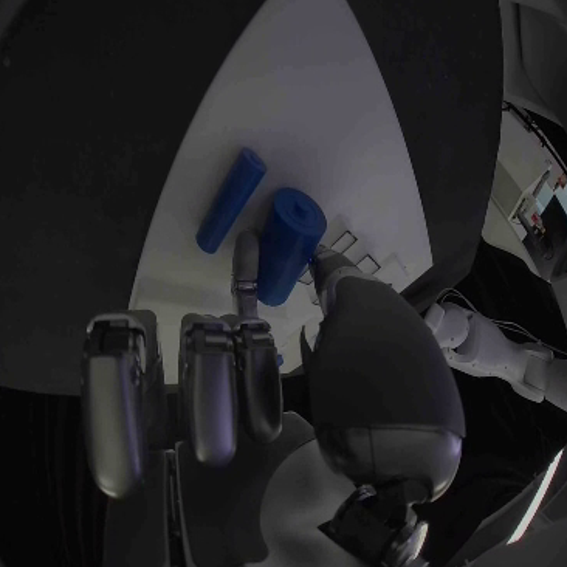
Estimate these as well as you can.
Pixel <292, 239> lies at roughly 111 mm from the camera.
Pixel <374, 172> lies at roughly 134 mm from the camera.
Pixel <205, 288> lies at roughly 159 mm from the camera.
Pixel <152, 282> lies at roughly 133 mm from the camera.
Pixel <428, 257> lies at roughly 286 mm from the camera.
